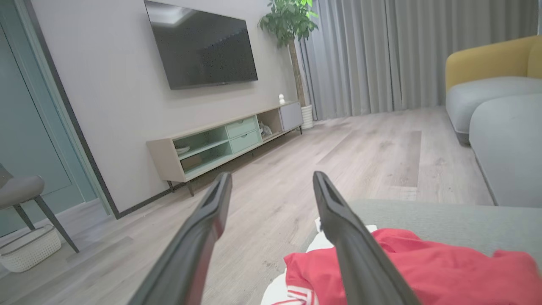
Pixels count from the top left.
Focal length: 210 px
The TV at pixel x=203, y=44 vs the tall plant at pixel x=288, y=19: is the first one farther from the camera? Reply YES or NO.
NO
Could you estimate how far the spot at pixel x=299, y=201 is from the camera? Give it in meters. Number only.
1.25
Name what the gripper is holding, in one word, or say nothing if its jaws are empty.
Nothing
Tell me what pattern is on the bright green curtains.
The curtains are grey, not green.
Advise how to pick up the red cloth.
Pinch a fold and lift gently.
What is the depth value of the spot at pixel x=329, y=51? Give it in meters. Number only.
3.44
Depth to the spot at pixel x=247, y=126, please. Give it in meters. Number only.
2.16
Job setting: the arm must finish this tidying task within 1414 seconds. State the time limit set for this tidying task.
The time limit is 1414 seconds.
